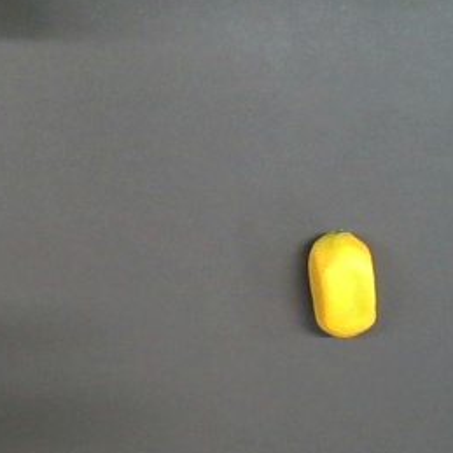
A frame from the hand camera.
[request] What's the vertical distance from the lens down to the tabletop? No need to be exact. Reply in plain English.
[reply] The camera is 21 inches above the tabletop.
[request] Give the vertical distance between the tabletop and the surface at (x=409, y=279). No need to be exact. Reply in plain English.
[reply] The surface at (x=409, y=279) is 0 inches above the tabletop.
